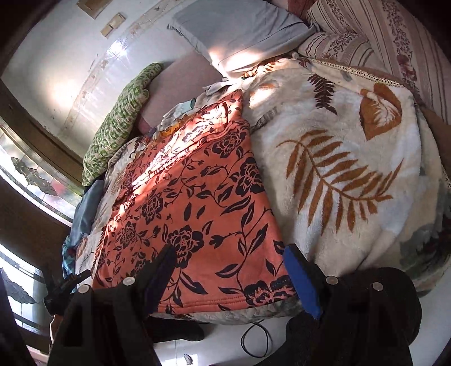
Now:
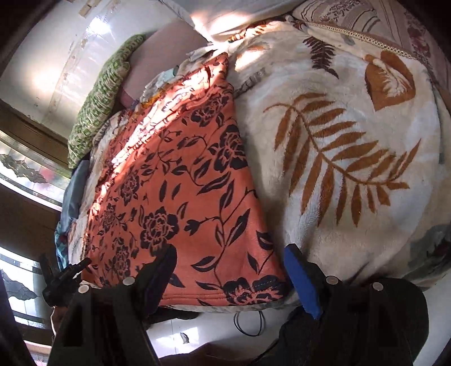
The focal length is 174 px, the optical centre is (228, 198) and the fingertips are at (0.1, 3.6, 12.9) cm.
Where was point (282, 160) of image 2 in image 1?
[293, 186]
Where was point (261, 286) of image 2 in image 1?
[277, 285]
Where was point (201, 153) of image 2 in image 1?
[223, 180]
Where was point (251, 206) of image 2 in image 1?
[269, 221]
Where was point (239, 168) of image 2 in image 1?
[258, 192]
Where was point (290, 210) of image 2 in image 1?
[299, 224]
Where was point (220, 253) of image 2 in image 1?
[242, 261]
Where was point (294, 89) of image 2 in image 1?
[301, 128]
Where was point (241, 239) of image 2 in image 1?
[260, 249]
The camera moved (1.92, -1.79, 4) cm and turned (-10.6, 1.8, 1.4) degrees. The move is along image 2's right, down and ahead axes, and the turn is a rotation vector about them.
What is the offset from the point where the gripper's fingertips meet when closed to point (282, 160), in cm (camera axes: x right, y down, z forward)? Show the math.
Match in image 1: (293, 186)
Lens distortion: small
Without the rotation = (293, 186) rotated by (10.6, -1.8, -1.4) degrees = (288, 152)
Shift in y = 152 - 160 = -8 px, too small to triangulate
Depth: about 15.5 cm
Right of the camera: about 5.1 cm
Down from the camera: about -3.6 cm
Offset = (right, down, depth) - fingertips = (5.1, -3.6, 15.5) - (0.1, 3.6, 12.9) = (5.0, -7.2, 2.6) cm
Between the fingers? no
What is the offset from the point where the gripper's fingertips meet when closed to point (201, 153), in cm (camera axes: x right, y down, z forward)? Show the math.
Match in image 1: (223, 180)
Lens distortion: too large to triangulate
Depth: about 23.1 cm
Right of the camera: about -3.8 cm
Down from the camera: about -6.2 cm
Offset = (right, down, depth) - fingertips = (-3.8, -6.2, 23.1) - (0.1, 3.6, 12.9) = (-3.9, -9.8, 10.2) cm
Between the fingers? no
